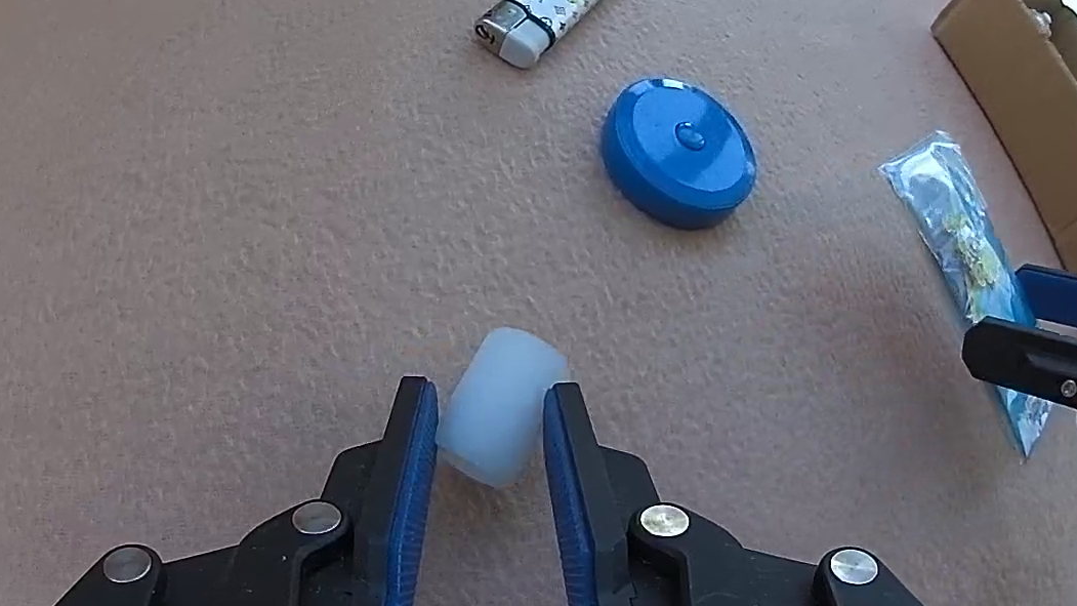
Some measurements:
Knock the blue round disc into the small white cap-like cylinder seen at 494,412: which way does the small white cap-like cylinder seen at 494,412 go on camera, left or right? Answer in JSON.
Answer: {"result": "left"}
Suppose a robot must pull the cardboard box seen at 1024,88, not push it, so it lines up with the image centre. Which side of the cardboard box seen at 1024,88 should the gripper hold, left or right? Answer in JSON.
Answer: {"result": "left"}
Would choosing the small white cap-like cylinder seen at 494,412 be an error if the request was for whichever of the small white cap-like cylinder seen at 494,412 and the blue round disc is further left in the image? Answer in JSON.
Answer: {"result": "no"}
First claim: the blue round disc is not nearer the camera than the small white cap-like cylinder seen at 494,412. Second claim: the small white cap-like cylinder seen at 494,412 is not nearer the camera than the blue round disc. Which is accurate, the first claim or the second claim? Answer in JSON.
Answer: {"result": "the first claim"}
